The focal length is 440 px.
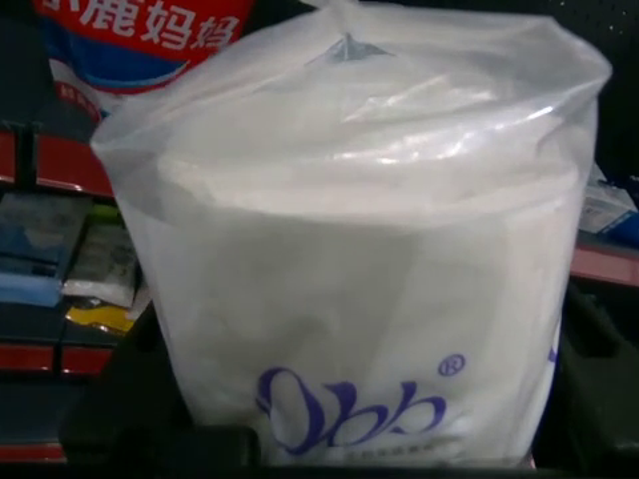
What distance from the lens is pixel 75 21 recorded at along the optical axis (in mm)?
306

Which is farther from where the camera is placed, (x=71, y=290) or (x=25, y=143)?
(x=71, y=290)

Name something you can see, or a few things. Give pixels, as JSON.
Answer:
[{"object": "held roll pack", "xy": [365, 240]}]

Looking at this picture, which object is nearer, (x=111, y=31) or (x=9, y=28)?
(x=111, y=31)

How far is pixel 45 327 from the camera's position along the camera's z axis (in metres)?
0.651

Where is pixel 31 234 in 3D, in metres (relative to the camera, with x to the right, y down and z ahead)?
(-0.444, -0.007, 0.677)

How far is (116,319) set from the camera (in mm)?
682

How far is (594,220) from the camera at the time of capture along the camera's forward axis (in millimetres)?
541

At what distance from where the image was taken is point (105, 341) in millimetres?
672

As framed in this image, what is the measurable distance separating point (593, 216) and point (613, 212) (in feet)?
0.080

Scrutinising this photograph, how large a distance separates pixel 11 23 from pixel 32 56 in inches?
1.97

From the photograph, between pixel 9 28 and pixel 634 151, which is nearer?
pixel 9 28

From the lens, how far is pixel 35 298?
2.136 ft

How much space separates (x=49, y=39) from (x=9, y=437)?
872mm

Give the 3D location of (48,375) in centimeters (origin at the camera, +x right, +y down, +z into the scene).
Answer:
(-40.8, 20.6, 66.3)

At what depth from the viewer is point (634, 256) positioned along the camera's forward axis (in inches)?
22.42

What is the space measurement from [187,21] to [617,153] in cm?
86.6

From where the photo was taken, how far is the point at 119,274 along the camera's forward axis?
2.280ft
